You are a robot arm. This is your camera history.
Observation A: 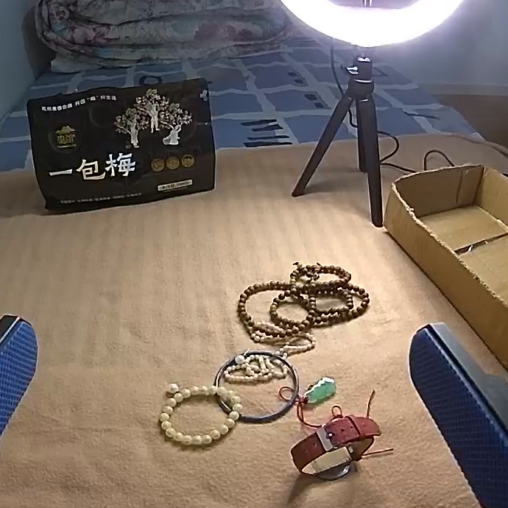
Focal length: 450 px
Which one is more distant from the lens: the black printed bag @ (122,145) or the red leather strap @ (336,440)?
the black printed bag
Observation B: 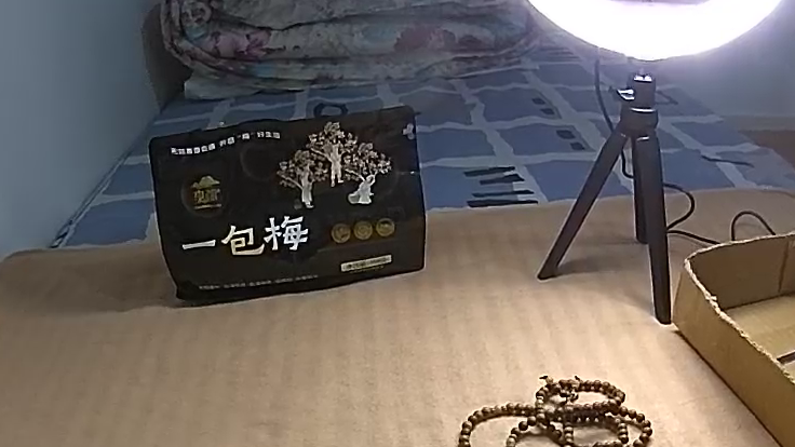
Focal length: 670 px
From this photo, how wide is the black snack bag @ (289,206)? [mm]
153 millimetres
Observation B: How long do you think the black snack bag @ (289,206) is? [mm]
235 millimetres
